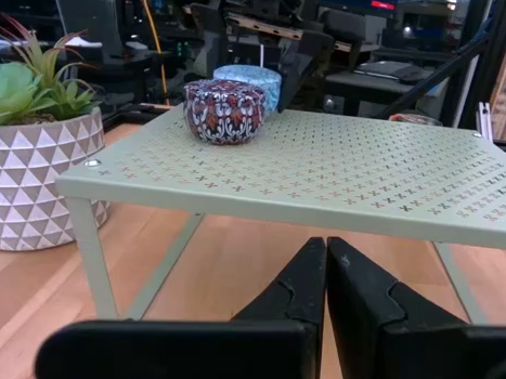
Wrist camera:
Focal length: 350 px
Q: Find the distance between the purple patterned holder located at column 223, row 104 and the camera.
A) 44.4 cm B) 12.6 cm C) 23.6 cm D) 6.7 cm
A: C
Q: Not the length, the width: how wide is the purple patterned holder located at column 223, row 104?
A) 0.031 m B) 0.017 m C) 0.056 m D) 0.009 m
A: C
